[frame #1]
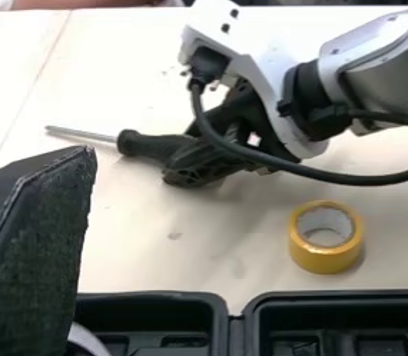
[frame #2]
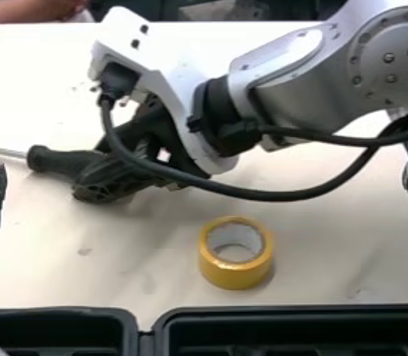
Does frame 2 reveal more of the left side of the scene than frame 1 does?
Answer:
no
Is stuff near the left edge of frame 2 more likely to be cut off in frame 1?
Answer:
no
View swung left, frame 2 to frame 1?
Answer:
yes
